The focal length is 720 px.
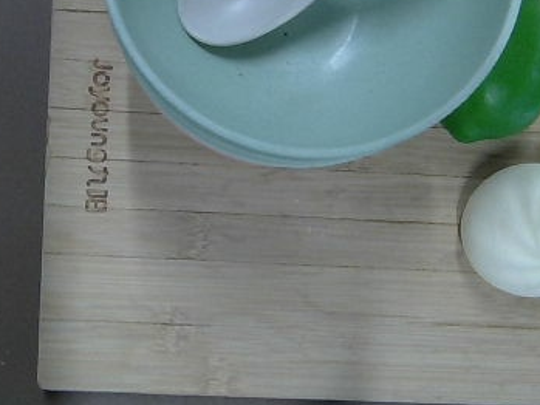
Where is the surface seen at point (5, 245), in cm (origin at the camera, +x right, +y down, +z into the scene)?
(-12.7, 2.1, 33.5)

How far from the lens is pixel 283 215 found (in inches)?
13.18

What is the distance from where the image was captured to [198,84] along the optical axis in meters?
0.254

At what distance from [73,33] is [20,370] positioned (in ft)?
0.536

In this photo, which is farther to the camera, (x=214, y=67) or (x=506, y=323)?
(x=506, y=323)

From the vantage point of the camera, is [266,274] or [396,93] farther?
[266,274]

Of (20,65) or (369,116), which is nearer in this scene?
(369,116)

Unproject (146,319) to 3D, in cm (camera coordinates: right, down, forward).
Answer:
(-5.7, 5.4, 33.0)

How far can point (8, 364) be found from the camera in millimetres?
339

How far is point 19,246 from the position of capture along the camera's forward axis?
33.6 cm

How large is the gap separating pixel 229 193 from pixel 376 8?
107mm

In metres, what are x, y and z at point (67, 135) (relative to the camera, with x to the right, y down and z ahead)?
(-0.092, -0.031, 0.319)

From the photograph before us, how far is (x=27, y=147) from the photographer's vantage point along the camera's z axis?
0.333m

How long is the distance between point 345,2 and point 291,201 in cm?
9.8

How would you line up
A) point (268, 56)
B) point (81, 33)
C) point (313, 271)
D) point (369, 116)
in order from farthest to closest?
point (313, 271) → point (81, 33) → point (268, 56) → point (369, 116)

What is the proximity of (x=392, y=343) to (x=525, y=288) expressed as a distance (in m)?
0.064

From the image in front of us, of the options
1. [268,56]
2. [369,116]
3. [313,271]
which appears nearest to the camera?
[369,116]

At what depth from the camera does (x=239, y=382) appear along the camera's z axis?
1.110 ft

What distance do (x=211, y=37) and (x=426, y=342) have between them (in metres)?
0.181

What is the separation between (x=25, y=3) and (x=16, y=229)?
0.108 metres

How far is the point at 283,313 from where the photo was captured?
0.338 meters

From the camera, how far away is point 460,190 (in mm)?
345

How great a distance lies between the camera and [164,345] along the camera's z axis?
0.332 meters
